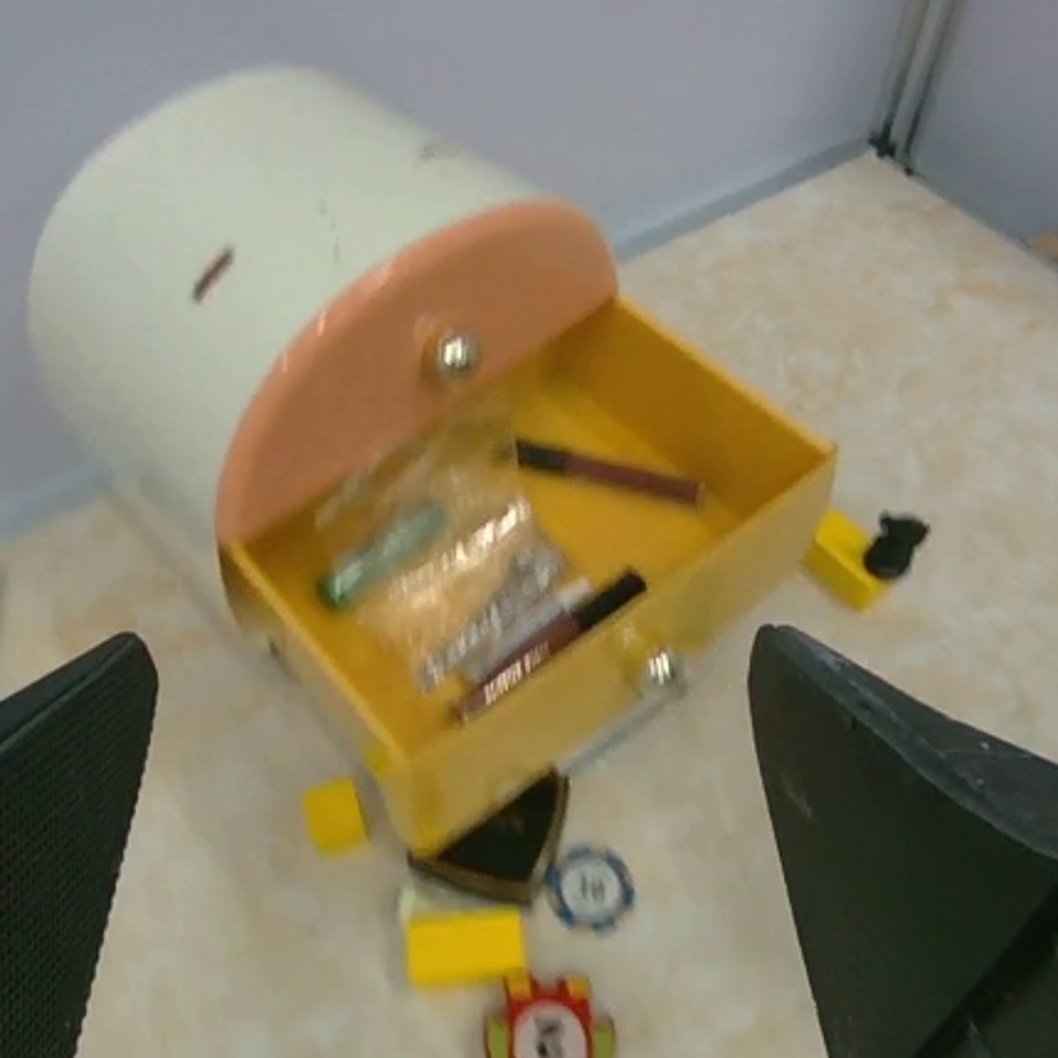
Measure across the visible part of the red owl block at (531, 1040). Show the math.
Physical span ≈ 5.3 cm
Endpoints: (487, 1040), (615, 1040)
Span in the image = 615 − 487 = 128 px
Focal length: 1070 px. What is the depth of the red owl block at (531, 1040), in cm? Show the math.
Distance = focal length × physical span / span in the image = 1070 × 5.3 / 128 = 44.3 cm
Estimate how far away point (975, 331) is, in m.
0.709
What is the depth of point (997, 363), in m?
0.690
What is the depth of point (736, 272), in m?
0.759
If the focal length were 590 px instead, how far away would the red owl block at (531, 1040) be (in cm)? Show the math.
Distance = focal length × physical span / span in the image = 590 × 5.3 / 128 = 24.4 cm
